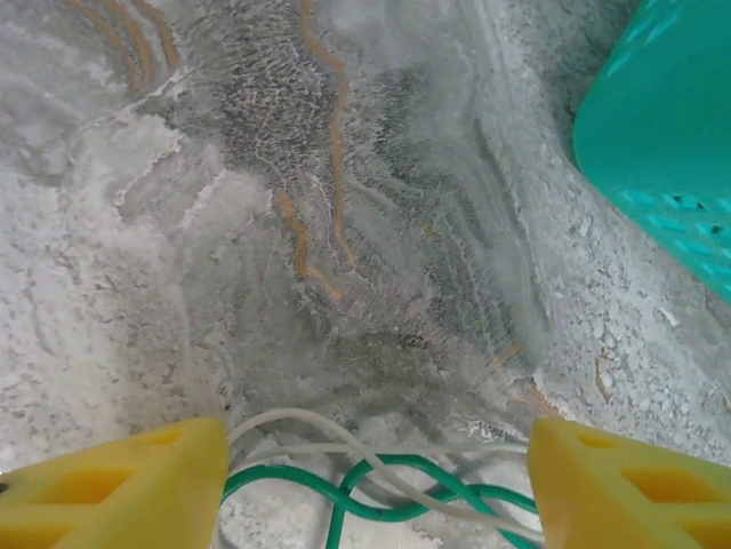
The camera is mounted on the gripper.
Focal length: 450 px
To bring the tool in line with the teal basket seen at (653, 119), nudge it right.
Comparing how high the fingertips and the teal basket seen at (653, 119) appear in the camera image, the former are lower.
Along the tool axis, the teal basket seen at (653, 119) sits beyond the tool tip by 2.4 centimeters.
